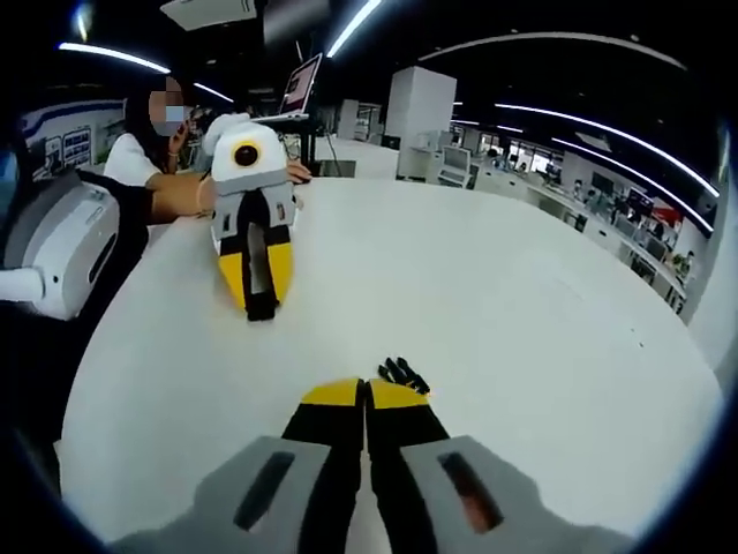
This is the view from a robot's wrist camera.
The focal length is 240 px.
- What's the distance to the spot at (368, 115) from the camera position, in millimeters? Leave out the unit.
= 4973
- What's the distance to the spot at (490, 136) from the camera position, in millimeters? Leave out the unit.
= 4639
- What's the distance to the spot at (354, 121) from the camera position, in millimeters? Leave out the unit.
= 5026
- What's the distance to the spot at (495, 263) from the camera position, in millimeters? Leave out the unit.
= 298
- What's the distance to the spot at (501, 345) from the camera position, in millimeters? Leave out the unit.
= 174
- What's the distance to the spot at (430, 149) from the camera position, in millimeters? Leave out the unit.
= 3783
